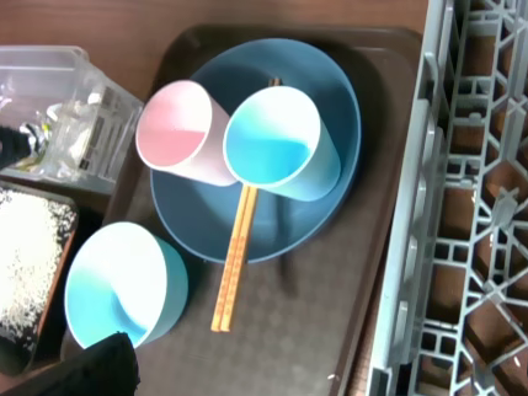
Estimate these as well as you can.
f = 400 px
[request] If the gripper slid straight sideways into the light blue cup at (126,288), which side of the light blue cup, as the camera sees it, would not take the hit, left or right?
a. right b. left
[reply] b
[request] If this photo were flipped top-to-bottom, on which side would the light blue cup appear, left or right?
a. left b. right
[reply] a
